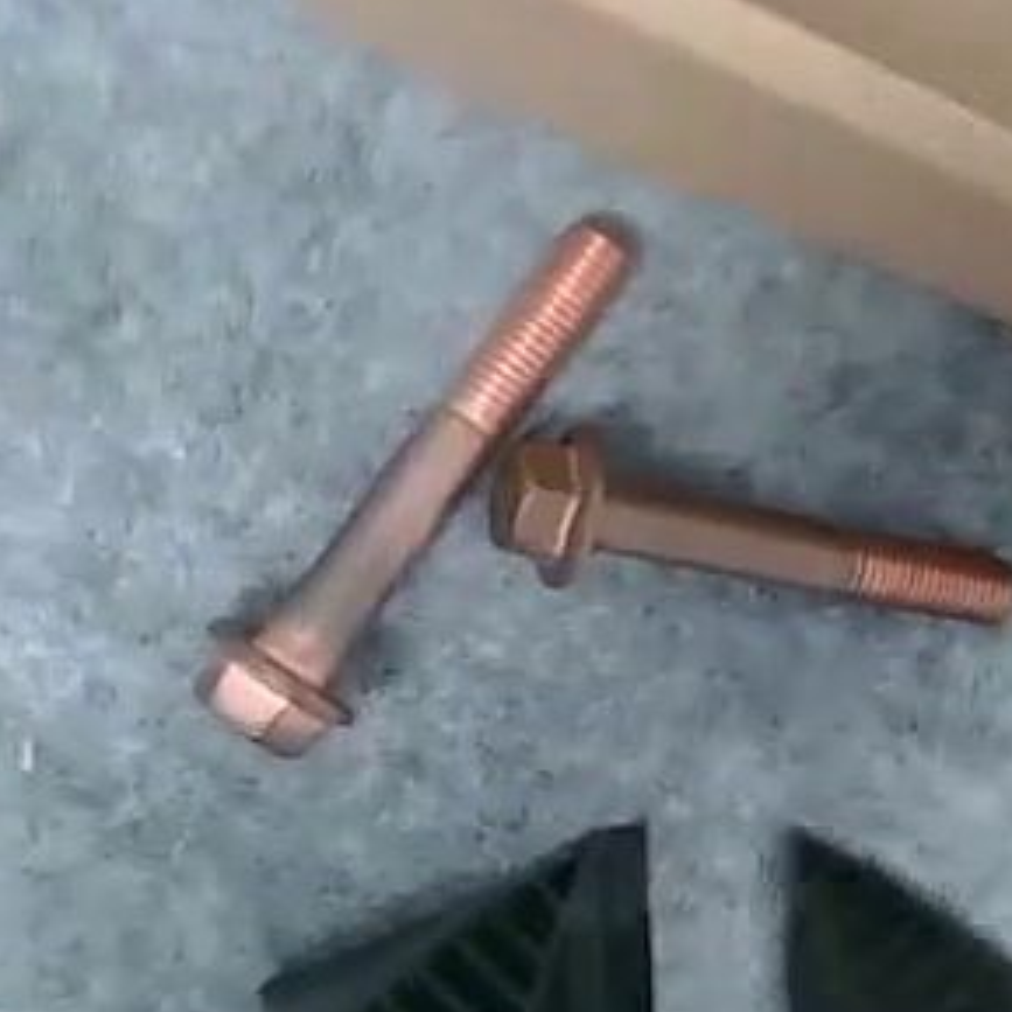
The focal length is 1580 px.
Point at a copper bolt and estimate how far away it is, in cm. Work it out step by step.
Location: (271, 681)
Endpoints: (241, 734), (628, 272)
Apparent size = √((628 - 241)² + (734 - 272)²) = 603 px
Actual size ≈ 7.4 cm
Depth = focal length × actual size / apparent size = 1580 × 7.4 / 603 = 19.4 cm
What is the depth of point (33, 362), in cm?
18.5
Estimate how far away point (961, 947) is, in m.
0.117
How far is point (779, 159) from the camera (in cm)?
17.3
